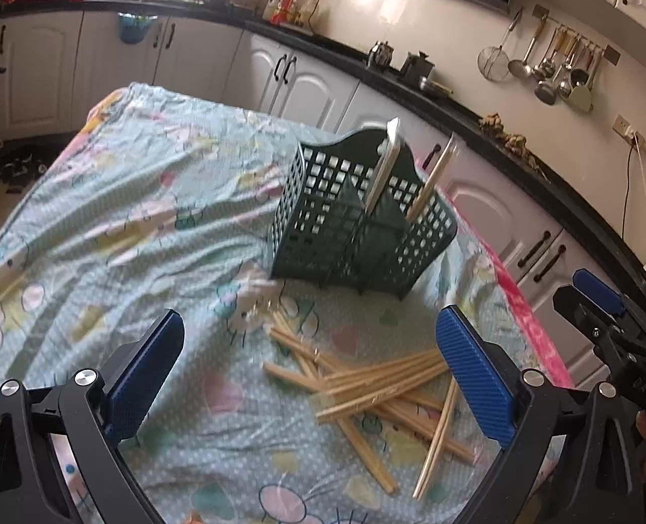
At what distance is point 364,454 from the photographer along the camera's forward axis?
0.698 feet

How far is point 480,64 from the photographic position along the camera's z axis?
3.349 feet

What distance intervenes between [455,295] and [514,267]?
0.460 metres

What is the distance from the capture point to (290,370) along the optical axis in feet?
0.808

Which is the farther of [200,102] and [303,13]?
[303,13]

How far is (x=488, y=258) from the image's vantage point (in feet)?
1.779

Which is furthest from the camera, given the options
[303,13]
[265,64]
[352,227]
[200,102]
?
[303,13]

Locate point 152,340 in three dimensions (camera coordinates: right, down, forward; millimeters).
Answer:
(-55, 27, 88)

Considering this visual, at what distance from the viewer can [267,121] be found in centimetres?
61.3

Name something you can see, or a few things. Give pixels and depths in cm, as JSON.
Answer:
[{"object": "dark green slotted utensil basket", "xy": [346, 220], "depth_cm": 27.8}]

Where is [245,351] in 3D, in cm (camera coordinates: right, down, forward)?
(-6.2, 7.4, 24.2)

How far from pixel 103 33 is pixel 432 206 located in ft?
4.606

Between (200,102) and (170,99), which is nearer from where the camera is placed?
(170,99)

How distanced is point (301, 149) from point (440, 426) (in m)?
0.292

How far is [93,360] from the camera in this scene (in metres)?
0.172

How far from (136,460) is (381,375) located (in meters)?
0.204

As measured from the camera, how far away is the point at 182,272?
0.268 metres

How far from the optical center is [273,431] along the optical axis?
20.3cm
